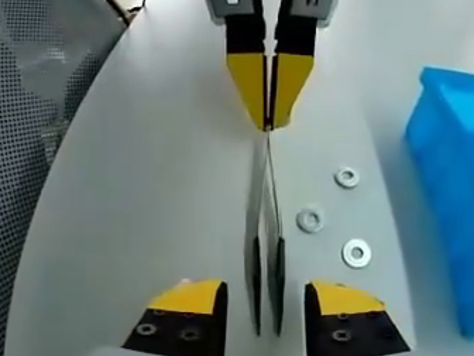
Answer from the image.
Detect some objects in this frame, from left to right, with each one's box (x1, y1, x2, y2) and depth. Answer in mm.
1. metal washer: [296, 206, 324, 233]; 159 mm
2. metal washer: [334, 167, 360, 189]; 178 mm
3. metal washer: [341, 239, 372, 268]; 148 mm

